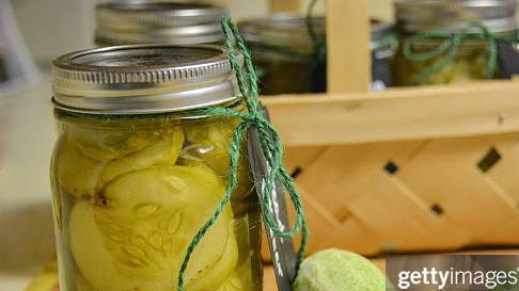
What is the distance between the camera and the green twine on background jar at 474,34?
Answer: 69 centimeters or so.
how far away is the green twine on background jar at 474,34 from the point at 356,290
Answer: Around 20 centimeters, point to point.
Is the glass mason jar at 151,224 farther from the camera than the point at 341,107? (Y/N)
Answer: N.
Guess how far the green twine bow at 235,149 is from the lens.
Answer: Approximately 52 centimeters.
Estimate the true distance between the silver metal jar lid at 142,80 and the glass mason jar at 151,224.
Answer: 6 centimeters or so.
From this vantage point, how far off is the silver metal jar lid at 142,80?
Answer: The camera is 50 centimeters from the silver metal jar lid at 142,80.
